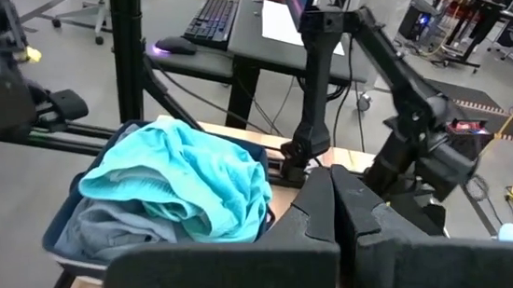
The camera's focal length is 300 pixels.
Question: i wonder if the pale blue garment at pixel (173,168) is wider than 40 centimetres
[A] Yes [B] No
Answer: B

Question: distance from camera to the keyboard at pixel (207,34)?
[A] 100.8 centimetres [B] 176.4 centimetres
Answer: A

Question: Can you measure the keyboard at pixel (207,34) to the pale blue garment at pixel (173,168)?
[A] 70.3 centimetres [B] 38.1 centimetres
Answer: A

